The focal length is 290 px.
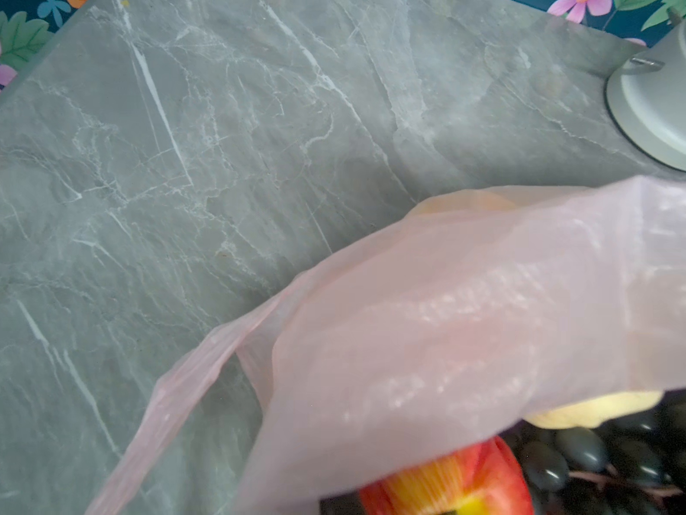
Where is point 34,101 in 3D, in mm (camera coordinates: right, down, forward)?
(-222, -105, 192)

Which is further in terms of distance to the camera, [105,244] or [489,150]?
[489,150]

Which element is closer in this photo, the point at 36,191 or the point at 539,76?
the point at 36,191

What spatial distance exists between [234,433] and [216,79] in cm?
23.6

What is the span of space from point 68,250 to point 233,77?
0.543 feet

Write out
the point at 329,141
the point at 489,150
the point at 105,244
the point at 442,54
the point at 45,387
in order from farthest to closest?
1. the point at 442,54
2. the point at 489,150
3. the point at 329,141
4. the point at 105,244
5. the point at 45,387

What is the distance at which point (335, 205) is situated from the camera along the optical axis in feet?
0.674

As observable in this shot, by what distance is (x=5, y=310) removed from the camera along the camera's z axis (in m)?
0.147

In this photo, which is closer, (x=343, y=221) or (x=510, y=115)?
(x=343, y=221)

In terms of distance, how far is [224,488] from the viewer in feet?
0.462

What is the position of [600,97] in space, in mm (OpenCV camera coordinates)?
(234, -137, 290)

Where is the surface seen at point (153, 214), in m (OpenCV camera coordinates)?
(-0.124, -0.026, 0.180)

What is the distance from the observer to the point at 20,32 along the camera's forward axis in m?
0.245

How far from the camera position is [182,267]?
0.173 meters

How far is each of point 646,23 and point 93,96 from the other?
1.771ft

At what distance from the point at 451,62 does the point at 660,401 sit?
0.264 m

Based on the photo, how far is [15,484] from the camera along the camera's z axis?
0.125 meters

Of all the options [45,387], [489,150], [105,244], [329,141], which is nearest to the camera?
[45,387]

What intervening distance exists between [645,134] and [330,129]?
0.263 metres

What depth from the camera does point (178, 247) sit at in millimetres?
176

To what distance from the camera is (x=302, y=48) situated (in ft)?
0.824

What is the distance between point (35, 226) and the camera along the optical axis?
0.541 feet

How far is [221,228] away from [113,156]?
91 millimetres
